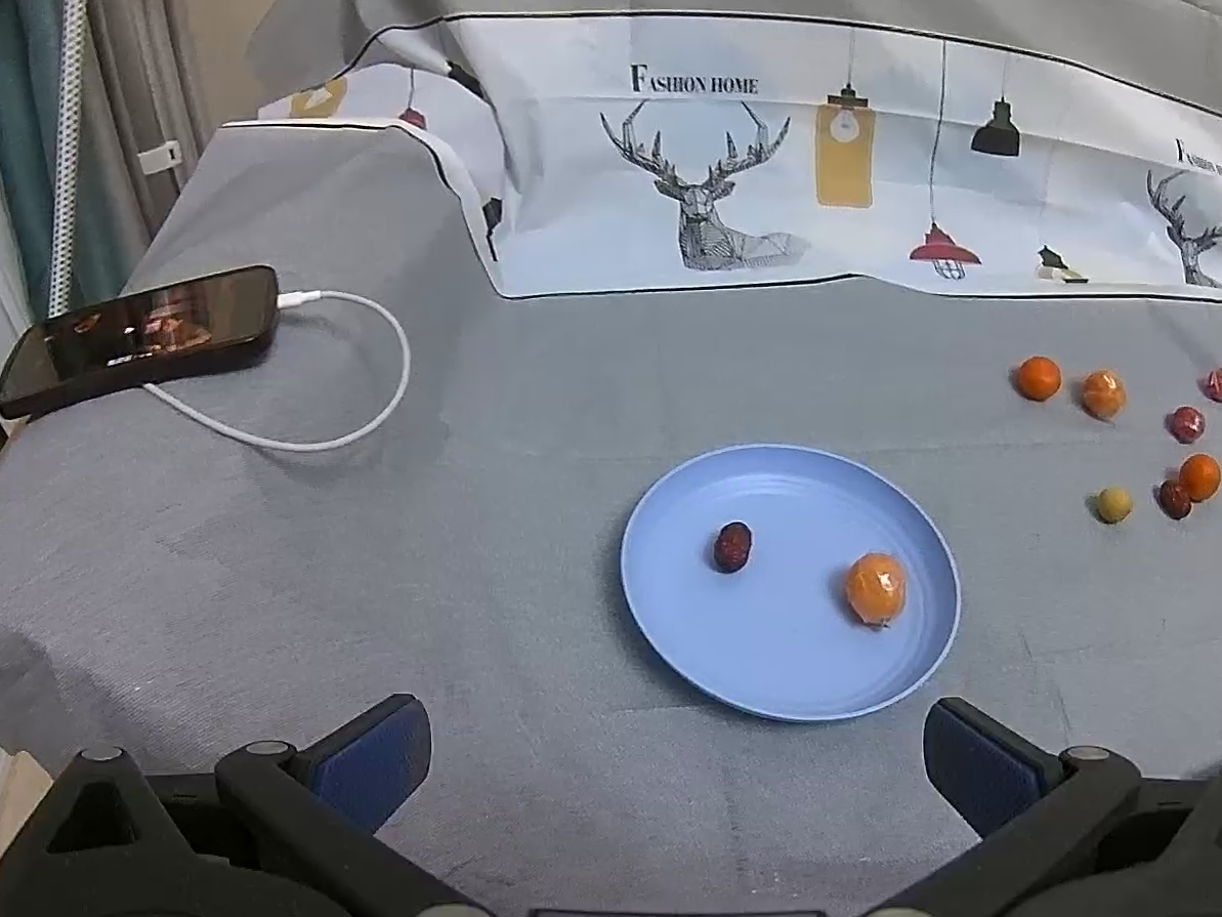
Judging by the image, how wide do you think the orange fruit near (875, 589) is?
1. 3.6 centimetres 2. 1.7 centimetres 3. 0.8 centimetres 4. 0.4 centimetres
1. 3.6 centimetres

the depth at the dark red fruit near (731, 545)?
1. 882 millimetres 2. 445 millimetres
2. 445 millimetres

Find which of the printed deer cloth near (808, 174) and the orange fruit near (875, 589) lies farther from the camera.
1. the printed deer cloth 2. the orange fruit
1. the printed deer cloth

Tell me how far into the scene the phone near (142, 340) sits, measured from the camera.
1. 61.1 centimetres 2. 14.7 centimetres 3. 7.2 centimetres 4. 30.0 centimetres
4. 30.0 centimetres

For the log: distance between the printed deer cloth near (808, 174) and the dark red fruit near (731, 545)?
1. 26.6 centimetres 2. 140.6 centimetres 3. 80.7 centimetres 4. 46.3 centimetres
4. 46.3 centimetres

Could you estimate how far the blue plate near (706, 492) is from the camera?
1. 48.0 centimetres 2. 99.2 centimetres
1. 48.0 centimetres

